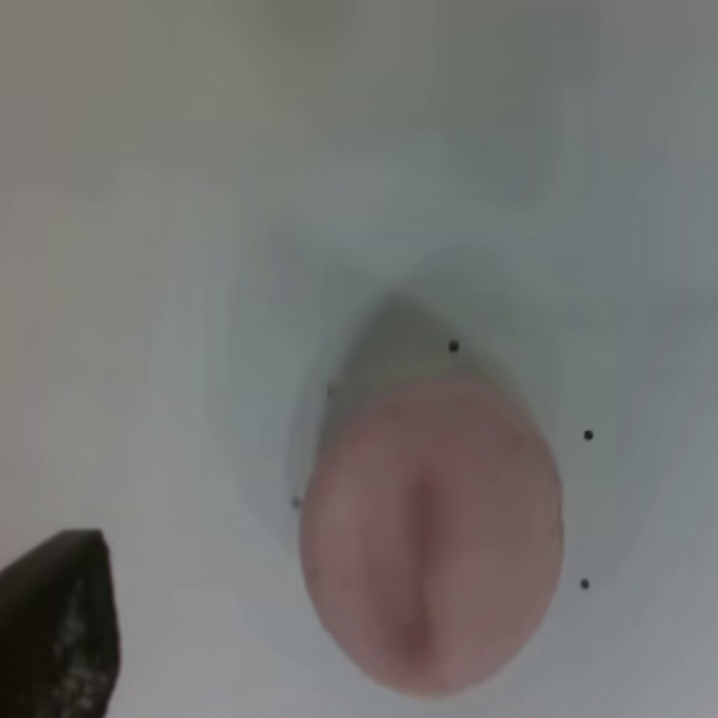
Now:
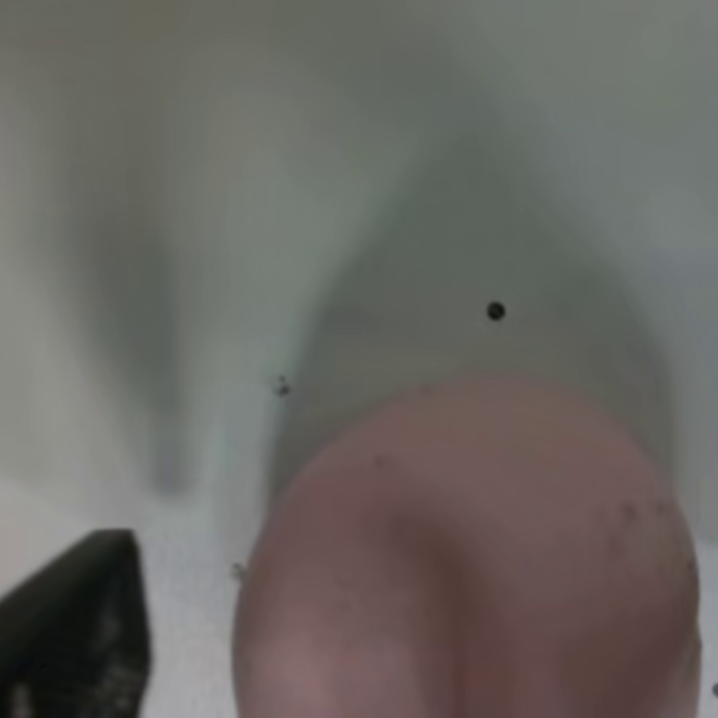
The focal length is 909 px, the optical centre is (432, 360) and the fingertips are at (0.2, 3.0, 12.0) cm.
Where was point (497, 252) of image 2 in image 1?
[456, 312]
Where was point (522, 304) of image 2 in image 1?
[469, 343]
